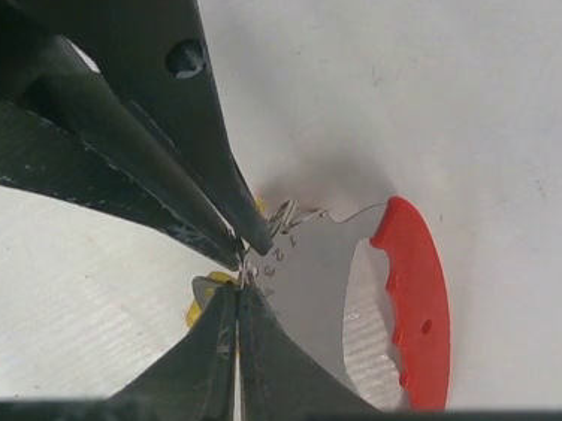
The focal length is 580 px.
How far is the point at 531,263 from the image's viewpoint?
260 millimetres

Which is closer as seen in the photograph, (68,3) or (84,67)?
(68,3)

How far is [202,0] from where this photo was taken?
10.12 inches

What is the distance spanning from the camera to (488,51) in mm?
258

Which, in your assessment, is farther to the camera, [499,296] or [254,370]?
[499,296]

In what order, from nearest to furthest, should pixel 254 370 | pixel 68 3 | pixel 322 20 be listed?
pixel 68 3, pixel 254 370, pixel 322 20

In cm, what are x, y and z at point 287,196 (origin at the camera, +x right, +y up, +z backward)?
(0.2, 0.7, -26.0)

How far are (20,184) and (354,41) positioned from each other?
0.193 meters

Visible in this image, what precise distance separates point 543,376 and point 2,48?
0.856 ft

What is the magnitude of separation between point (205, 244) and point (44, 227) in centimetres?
14.7

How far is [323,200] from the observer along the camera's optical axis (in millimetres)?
260

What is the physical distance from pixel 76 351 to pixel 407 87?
0.192 m

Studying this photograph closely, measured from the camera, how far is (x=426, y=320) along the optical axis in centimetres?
25.1

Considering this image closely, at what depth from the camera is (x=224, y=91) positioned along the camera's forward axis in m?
0.258

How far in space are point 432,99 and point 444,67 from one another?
0.047 ft

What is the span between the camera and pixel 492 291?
260 millimetres

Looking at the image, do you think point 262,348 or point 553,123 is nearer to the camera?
point 262,348

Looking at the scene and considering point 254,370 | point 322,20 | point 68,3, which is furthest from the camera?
point 322,20

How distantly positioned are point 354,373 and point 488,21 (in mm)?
165

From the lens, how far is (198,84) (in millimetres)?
102

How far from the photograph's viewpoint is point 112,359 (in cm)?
26.2

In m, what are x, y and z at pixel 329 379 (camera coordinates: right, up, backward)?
(0.007, -0.025, -0.085)

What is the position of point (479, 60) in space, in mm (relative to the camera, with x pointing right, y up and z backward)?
(85, 65, -258)
